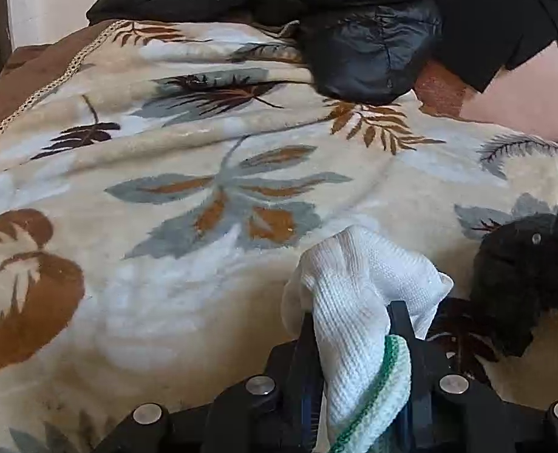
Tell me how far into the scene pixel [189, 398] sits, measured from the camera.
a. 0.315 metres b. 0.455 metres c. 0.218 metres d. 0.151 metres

d.

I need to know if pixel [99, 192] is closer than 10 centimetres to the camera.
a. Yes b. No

b.

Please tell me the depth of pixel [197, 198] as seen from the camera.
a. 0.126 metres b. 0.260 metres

b.

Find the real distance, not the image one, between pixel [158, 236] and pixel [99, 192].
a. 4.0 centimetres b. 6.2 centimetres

b.

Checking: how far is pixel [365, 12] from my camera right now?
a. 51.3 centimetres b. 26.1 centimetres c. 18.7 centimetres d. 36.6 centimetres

d.

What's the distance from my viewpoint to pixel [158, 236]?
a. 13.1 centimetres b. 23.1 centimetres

b.

